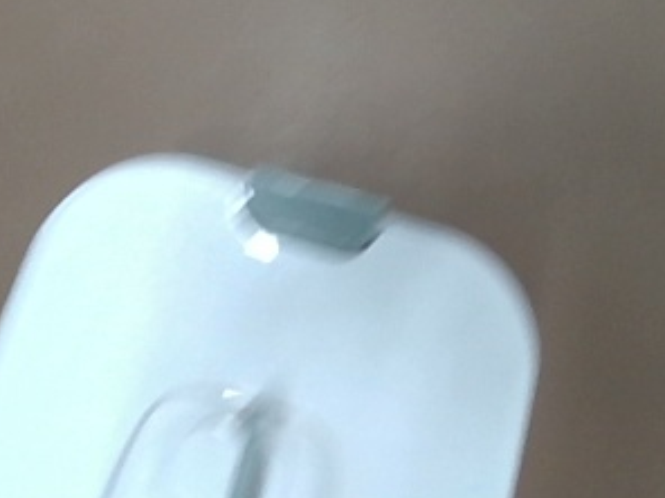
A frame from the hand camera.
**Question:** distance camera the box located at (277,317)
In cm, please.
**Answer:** Roughly 39.2 cm.

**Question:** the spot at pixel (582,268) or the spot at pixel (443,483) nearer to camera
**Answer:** The spot at pixel (443,483) is closer.

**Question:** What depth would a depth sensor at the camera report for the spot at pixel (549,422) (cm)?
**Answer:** 53.4 cm.

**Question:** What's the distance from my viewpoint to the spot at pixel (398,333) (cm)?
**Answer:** 39.2 cm.

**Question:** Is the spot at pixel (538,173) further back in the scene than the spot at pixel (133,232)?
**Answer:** Yes

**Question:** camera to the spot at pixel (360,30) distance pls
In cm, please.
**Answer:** I'd estimate 61.1 cm.

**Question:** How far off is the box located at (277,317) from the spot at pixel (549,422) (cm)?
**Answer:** About 22.6 cm, straight-line.

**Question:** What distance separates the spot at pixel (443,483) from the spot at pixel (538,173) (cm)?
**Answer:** Somewhere around 27.4 cm.

